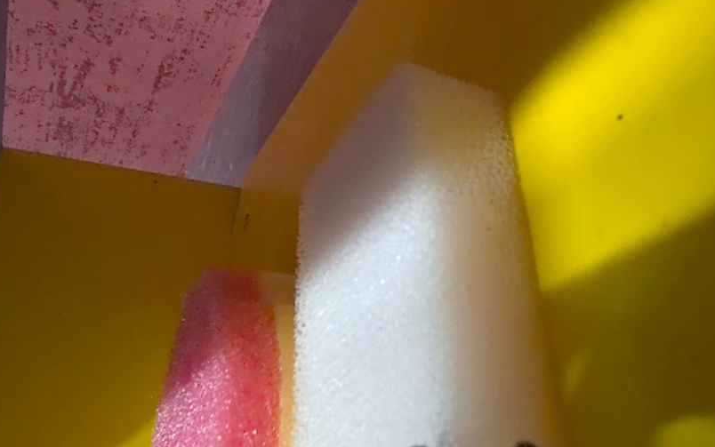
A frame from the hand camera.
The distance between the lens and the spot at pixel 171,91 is 23.8 inches.
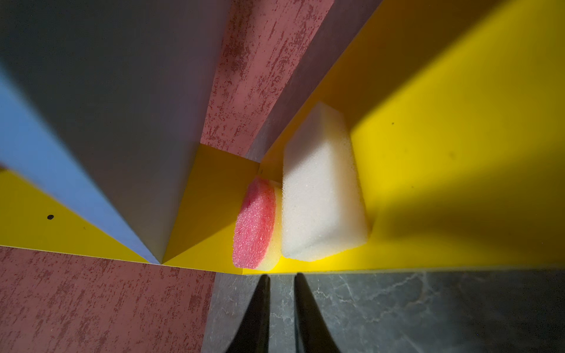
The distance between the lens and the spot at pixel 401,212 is 4.2 inches.
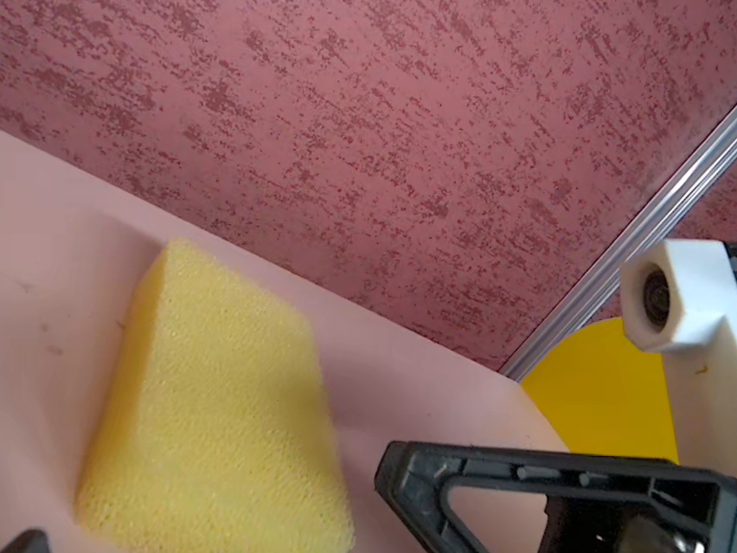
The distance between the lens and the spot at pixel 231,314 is 8.4 inches.
